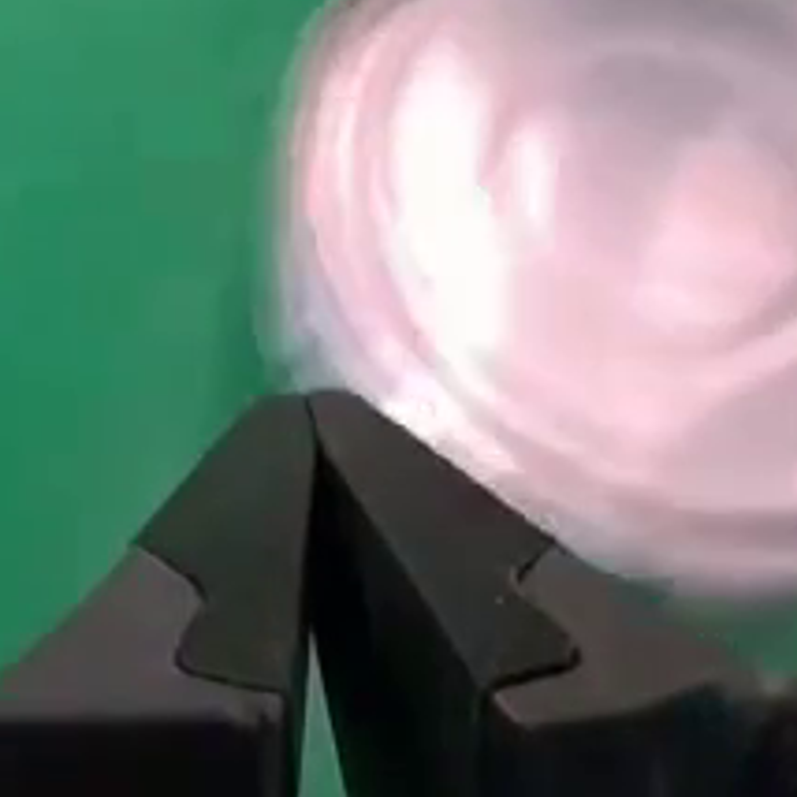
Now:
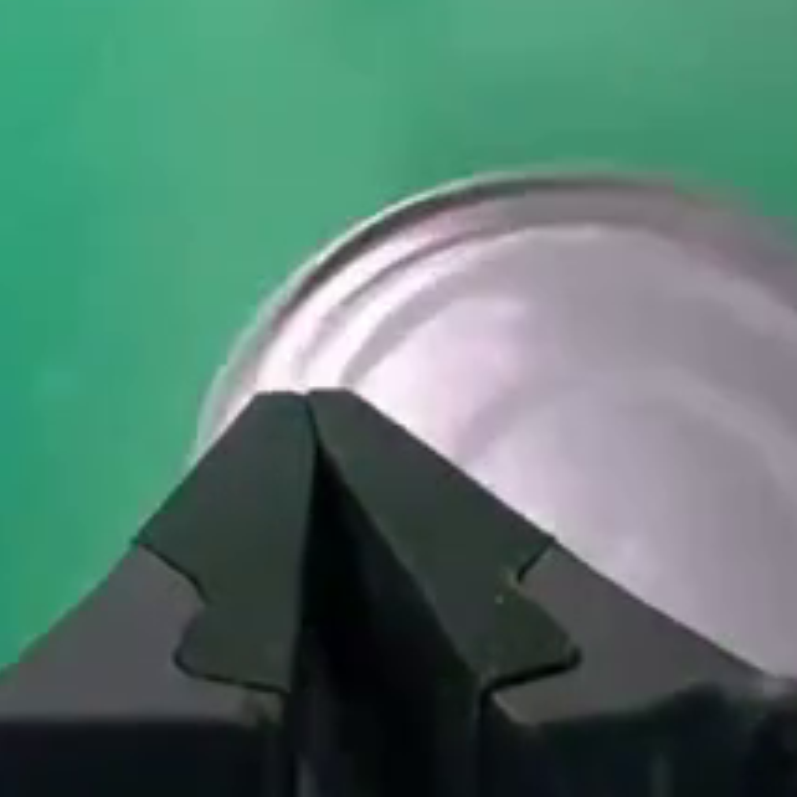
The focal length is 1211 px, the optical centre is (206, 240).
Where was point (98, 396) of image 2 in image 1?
out of view
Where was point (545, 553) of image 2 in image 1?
on the gripper
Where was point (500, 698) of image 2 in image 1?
on the gripper
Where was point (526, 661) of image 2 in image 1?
on the gripper
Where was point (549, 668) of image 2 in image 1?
on the gripper
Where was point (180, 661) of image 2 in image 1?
on the gripper
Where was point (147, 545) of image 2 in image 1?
on the gripper
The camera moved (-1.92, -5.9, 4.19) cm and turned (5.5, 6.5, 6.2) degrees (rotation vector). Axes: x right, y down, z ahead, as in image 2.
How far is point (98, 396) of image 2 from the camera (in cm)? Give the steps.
In image 1: out of view, so can't triangulate
Depth by eye ~ 14.9 cm
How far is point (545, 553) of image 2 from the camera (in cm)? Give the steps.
In image 1: it moves with the camera, so can't triangulate
Depth by eye ~ 7.3 cm
